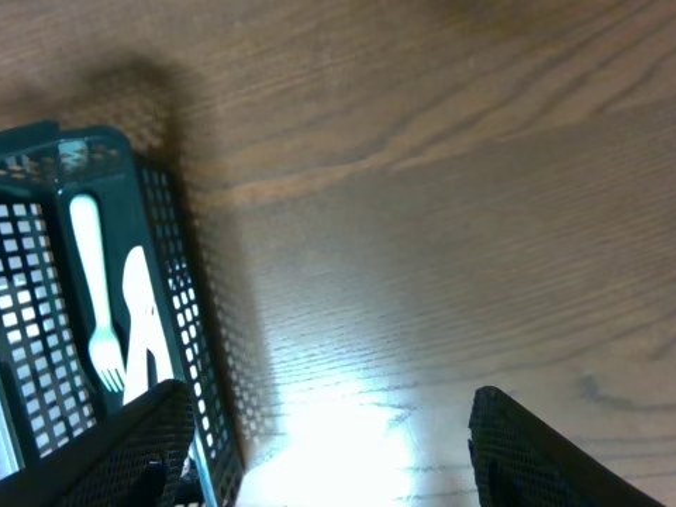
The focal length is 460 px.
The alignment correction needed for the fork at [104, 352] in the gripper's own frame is 0.176 m to the left and 0.148 m down.
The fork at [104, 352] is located 0.316 m from the end effector's fingertips.
